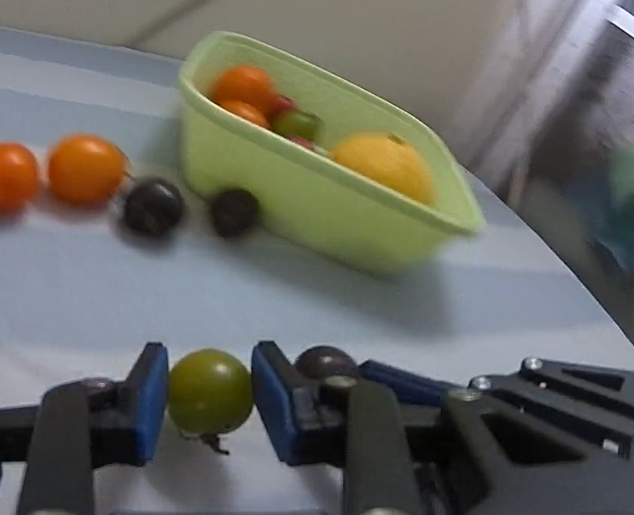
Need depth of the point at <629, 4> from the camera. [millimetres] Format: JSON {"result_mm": 559}
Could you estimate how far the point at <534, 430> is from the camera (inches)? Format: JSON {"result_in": 3.5}
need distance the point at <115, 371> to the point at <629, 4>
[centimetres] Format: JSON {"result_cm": 67.8}
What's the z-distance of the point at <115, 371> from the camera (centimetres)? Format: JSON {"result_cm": 17.8}
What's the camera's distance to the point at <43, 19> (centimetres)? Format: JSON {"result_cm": 37.5}
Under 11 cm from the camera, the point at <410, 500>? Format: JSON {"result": true}
